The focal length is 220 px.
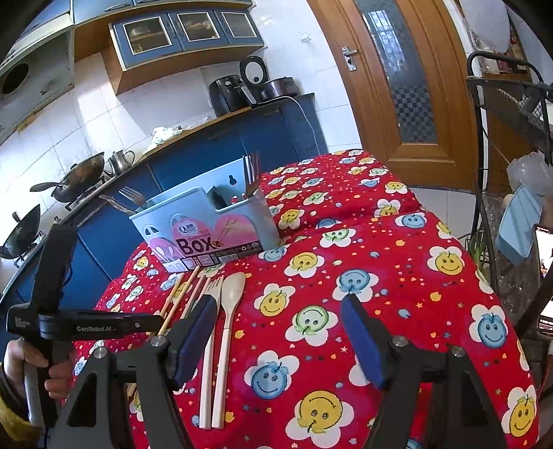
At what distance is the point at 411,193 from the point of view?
267 mm

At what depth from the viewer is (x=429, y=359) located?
0.189 ft

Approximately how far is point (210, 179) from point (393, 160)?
4.628 ft

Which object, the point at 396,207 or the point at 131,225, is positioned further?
the point at 131,225

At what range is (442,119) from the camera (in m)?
0.937

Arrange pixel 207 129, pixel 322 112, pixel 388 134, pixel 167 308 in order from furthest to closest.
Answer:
pixel 322 112 > pixel 388 134 > pixel 207 129 > pixel 167 308

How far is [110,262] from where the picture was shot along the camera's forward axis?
2.121 feet

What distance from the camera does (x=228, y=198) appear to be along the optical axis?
301 millimetres

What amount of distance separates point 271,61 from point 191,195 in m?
1.719

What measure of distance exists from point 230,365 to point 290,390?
0.181 feet

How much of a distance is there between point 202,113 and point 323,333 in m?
1.606

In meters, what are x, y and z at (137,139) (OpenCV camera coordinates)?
(-0.841, -0.534, 1.073)

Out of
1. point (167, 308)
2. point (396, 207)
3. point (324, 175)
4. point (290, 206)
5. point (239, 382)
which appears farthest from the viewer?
point (324, 175)

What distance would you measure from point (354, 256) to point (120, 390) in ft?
0.674

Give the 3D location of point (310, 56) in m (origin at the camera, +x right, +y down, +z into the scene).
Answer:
(0.233, -1.202, 1.214)

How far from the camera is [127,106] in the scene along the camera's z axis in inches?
38.43

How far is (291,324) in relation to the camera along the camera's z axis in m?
0.161

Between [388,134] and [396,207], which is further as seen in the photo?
[388,134]

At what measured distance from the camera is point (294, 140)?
1.340 metres

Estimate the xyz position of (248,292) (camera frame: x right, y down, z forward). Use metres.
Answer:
(-0.028, 0.068, 0.211)

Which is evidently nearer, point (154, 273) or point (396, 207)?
point (396, 207)

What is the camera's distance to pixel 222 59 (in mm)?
1295

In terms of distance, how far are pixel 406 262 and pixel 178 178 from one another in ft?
2.868
